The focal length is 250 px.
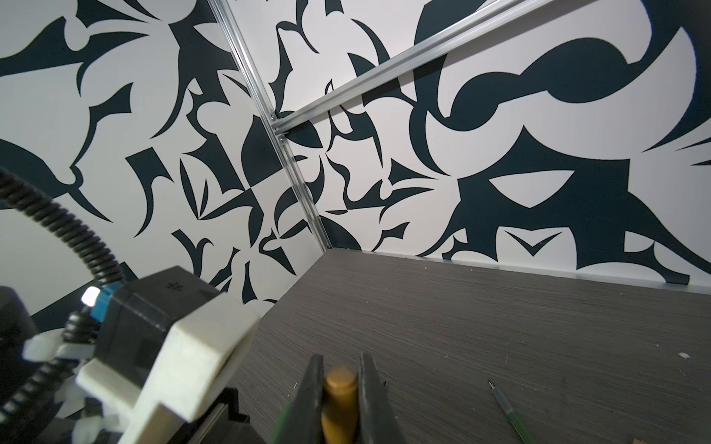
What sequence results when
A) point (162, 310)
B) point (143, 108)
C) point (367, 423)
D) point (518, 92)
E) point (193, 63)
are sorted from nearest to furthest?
point (367, 423)
point (162, 310)
point (518, 92)
point (143, 108)
point (193, 63)

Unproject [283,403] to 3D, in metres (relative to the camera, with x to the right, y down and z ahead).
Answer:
(-0.099, 0.296, 0.439)

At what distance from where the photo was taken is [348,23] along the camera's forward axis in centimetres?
48.0

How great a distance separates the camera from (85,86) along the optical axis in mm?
483

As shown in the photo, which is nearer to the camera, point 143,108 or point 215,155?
point 143,108

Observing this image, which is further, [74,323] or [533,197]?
[533,197]

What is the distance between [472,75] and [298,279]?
0.694 meters

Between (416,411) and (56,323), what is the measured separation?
64.7cm

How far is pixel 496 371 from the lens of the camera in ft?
1.154

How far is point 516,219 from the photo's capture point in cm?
47.5

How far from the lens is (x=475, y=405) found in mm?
328

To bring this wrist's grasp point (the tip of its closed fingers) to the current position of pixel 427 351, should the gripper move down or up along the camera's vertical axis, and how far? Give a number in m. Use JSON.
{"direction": "down", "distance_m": 0.148}

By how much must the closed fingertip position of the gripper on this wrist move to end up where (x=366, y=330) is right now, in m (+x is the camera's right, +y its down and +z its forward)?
(0.054, 0.150, 0.409)

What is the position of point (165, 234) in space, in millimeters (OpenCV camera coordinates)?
(-404, 20, 579)

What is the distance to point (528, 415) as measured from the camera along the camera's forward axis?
0.300 meters

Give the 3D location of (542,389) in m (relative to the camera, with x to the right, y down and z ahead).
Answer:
(0.258, 0.196, 0.315)

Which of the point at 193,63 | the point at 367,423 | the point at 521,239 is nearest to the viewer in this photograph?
the point at 367,423

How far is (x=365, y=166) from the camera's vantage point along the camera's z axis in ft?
2.086

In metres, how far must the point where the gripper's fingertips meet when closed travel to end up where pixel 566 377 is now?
0.388

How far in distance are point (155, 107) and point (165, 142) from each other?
72 millimetres

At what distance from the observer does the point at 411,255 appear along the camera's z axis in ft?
2.241

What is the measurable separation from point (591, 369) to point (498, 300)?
0.140 meters

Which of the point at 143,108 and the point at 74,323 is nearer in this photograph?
the point at 74,323

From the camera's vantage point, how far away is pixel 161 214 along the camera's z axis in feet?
1.879

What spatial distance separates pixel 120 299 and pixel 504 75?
50.4 cm

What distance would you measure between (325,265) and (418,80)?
519 mm

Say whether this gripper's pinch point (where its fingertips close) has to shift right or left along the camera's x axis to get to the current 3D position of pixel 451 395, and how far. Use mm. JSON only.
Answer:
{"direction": "right", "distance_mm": 159}
